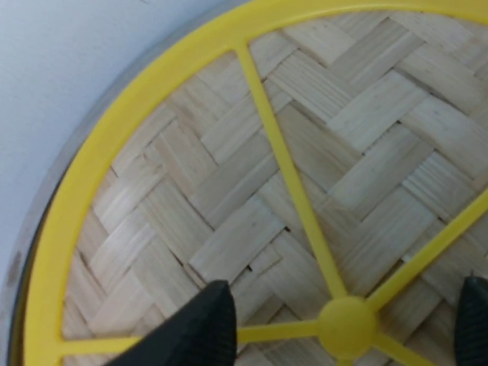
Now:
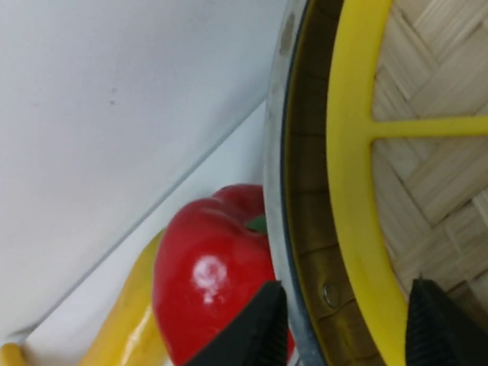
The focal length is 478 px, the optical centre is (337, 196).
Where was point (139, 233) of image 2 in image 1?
out of view
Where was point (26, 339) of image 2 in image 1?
out of view
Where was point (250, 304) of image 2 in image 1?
on the gripper
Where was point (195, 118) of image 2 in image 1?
out of view
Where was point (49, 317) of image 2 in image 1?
out of view
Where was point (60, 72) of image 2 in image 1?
out of view
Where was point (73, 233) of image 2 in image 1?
out of view
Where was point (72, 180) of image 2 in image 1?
out of view
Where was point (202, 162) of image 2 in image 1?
out of view
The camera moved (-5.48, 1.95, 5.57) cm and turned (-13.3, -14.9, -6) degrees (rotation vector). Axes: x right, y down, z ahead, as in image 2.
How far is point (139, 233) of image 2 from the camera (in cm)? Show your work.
Match in image 1: out of view, so can't triangulate
Depth by eye ≈ 25.9 cm
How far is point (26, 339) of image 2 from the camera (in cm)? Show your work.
Match in image 1: out of view, so can't triangulate
Depth by eye ≈ 28.9 cm
